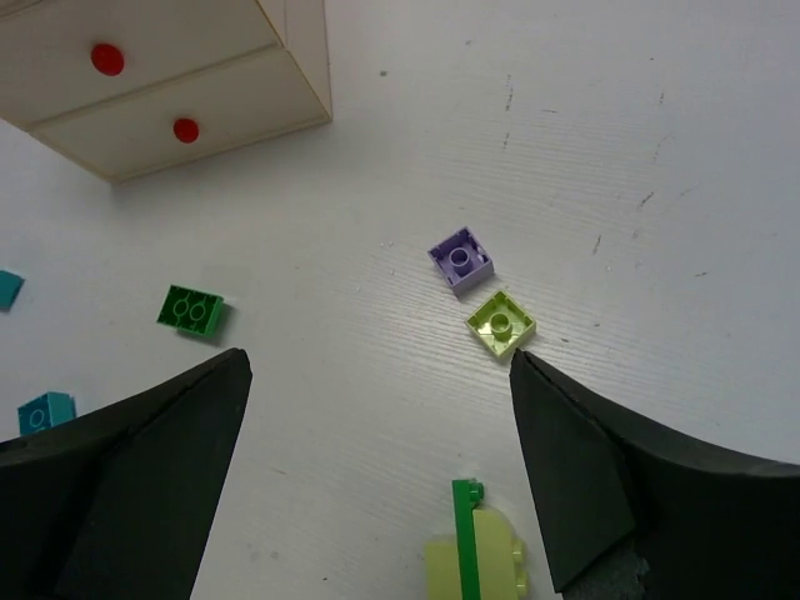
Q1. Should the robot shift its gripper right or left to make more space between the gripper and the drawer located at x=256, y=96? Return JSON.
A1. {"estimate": "right"}

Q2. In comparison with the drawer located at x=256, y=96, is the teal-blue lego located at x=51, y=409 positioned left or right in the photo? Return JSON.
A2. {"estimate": "left"}

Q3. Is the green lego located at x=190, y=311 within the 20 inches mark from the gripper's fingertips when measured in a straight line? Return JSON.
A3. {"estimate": true}

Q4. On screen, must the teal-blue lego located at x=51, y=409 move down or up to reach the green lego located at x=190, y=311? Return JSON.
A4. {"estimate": "up"}

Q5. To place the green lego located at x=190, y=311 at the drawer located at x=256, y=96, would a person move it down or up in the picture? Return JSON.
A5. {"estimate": "up"}

